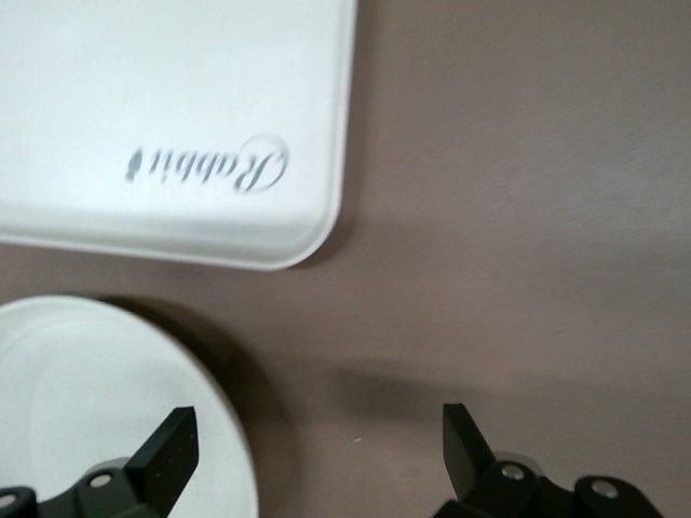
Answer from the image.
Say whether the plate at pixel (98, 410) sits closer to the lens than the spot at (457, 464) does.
no
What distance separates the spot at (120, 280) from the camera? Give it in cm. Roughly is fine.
23 cm
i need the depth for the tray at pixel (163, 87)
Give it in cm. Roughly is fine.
21 cm
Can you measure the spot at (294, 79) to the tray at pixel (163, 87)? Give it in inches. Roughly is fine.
3 in
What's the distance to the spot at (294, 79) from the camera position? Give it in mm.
196 mm
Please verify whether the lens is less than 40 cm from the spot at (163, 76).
yes
